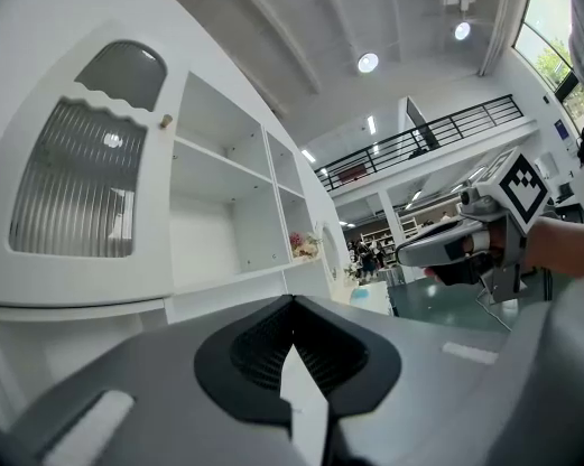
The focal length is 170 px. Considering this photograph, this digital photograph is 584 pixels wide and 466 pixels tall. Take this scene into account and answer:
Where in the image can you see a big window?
[557, 12]

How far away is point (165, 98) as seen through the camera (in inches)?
10.26

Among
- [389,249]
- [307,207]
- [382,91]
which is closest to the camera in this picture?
[307,207]

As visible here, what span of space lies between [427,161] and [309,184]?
12.053ft

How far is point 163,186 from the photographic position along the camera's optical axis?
249 millimetres

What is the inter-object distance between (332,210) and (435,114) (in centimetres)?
492.6

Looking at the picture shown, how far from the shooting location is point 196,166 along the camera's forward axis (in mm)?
402

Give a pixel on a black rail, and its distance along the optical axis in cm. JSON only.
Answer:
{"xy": [423, 139], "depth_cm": 350.8}

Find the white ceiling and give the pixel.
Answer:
(265,0)

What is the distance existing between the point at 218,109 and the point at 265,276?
0.75 meters

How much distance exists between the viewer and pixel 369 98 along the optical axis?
12.635 ft

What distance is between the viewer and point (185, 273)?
47.2 cm

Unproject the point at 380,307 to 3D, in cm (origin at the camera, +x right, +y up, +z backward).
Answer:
(77.3, -66.6, -135.0)

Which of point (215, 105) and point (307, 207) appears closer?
point (215, 105)

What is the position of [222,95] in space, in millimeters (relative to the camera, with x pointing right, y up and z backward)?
(-251, 489, -472)

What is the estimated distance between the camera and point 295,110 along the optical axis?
14.414 ft

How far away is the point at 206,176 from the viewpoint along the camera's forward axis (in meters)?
0.47

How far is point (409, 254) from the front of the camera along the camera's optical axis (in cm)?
18.1

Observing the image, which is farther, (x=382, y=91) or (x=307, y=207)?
(x=382, y=91)

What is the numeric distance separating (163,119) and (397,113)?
672.6 cm
